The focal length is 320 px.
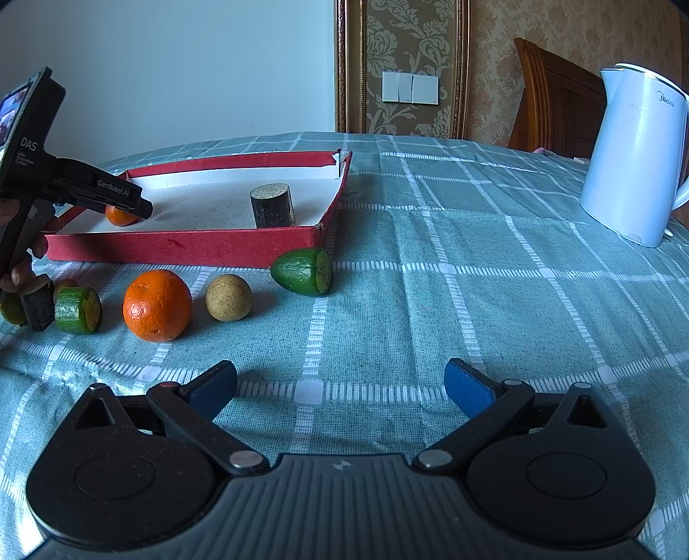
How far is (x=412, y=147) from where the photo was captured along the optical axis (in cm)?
52.3

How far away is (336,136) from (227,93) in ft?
1.409

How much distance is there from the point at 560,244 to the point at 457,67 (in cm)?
79.2

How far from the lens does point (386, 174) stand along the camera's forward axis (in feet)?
1.304

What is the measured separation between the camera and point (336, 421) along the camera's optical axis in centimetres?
13.7

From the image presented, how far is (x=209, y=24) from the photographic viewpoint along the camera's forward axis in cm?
60.6

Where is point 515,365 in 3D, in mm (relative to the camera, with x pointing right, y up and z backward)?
(98, -44, -159)

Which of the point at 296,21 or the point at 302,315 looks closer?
the point at 302,315

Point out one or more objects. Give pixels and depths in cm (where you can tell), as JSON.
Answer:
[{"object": "tan round fruit", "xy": [228, 297], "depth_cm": 17.5}, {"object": "dark block", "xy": [38, 306]}, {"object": "tray", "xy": [181, 250], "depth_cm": 22.2}, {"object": "checked green tablecloth", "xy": [474, 302], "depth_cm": 20.2}, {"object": "white kettle", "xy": [633, 151]}, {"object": "small orange", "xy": [121, 216]}]

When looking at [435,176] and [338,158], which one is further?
[435,176]

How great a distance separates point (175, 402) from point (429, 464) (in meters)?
0.066

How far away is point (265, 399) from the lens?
0.145 m

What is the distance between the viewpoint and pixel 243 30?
0.645m

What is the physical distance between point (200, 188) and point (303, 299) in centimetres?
25.5

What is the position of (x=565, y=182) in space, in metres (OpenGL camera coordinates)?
(0.396, 0.185, -0.448)

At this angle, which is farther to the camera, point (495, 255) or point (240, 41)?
point (240, 41)

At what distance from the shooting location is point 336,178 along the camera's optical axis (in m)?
0.365

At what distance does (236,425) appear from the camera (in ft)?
0.437
